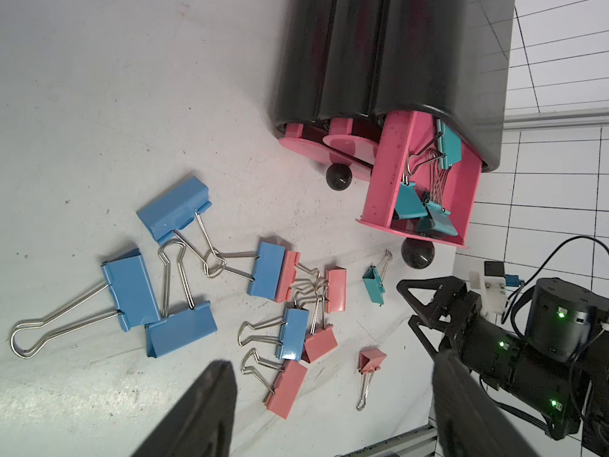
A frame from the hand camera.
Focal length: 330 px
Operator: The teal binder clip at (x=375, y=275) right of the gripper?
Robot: Yes.
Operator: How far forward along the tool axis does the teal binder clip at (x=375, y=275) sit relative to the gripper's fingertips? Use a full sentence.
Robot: To be level with the teal binder clip at (x=375, y=275), the gripper must still advance 32.5 centimetres.
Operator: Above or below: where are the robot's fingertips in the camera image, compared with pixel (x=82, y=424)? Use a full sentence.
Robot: In the camera image, the robot's fingertips are above pixel (x=82, y=424).
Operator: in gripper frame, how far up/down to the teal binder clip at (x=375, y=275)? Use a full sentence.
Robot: For the arm to point straight at the teal binder clip at (x=375, y=275), its up/down shift in the tool frame is 25.4 centimetres down.
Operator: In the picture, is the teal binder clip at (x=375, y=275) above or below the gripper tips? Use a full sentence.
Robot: In the picture, the teal binder clip at (x=375, y=275) is above the gripper tips.
